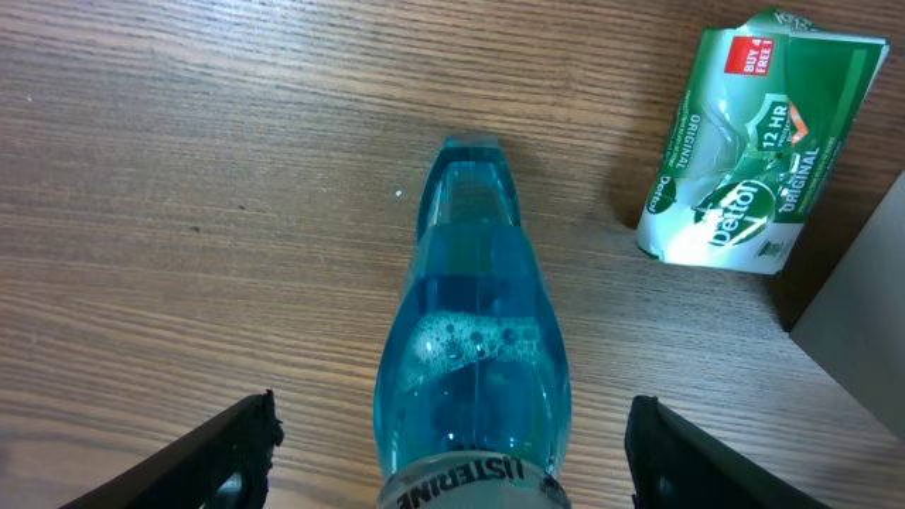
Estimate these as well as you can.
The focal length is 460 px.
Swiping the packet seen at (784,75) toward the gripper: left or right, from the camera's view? left
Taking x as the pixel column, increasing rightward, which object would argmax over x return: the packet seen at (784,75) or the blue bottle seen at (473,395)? the packet
